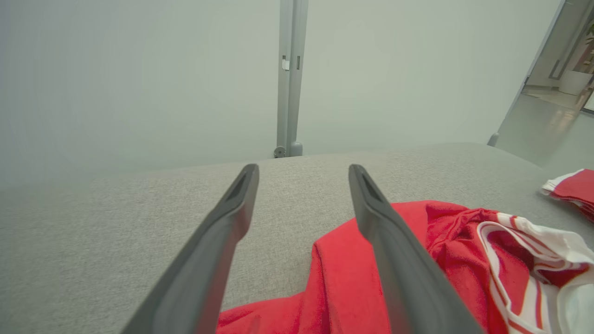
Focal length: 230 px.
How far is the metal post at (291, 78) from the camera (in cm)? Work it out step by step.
True span ≈ 6.6 cm
Edge pixels: (278, 78), (301, 79)
Span in the image = √((301 - 278)² + (79 - 78)²) = 23 px
Depth = focal length · true span / span in the image = 230 · 6.6 / 23 = 66.0 cm
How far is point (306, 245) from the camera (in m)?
0.230
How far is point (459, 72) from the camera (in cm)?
77.2
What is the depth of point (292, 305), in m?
0.157
